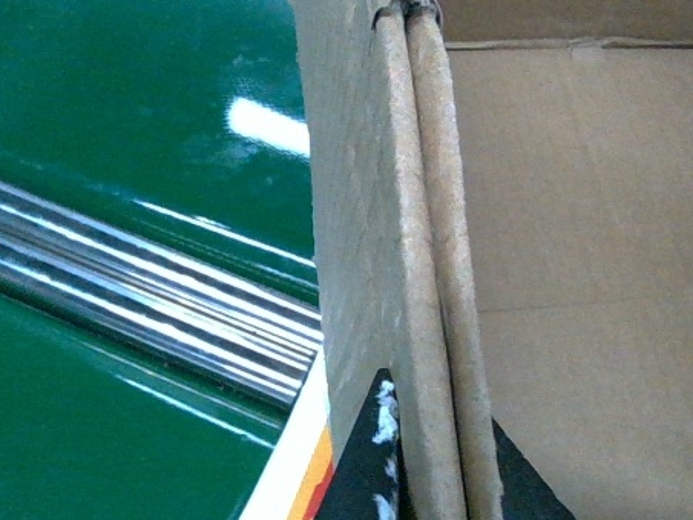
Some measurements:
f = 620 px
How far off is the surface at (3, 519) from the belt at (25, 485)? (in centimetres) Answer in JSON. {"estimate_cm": 1.8}
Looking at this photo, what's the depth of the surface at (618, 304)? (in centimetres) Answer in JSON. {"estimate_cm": 28.5}
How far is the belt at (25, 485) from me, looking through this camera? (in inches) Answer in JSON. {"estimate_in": 13.6}
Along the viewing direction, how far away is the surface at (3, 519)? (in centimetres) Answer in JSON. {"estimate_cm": 33.5}
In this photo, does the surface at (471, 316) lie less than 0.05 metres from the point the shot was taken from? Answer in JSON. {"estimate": false}
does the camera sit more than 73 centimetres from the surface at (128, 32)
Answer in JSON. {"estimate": false}
